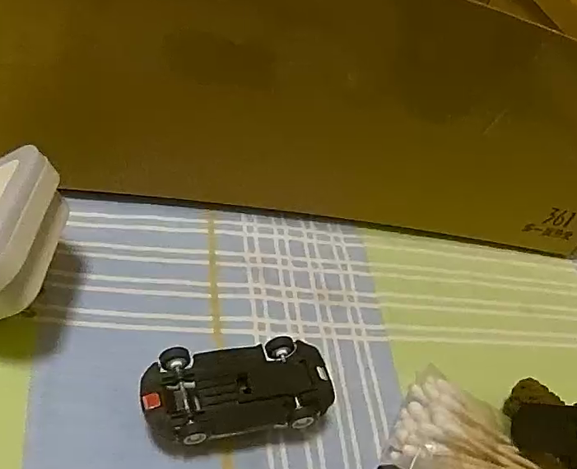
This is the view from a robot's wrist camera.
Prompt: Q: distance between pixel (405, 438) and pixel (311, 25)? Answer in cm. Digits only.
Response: 15.1

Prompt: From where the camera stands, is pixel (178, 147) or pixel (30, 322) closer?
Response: pixel (30, 322)

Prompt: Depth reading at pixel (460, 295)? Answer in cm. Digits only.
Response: 29.3

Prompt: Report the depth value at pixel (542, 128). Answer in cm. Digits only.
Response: 26.2

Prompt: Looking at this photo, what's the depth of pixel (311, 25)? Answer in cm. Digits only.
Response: 21.4

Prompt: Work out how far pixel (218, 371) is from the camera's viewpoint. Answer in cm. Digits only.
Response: 20.2

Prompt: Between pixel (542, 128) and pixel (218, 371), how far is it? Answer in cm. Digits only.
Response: 18.0

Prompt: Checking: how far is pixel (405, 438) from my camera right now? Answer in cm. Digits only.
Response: 21.4

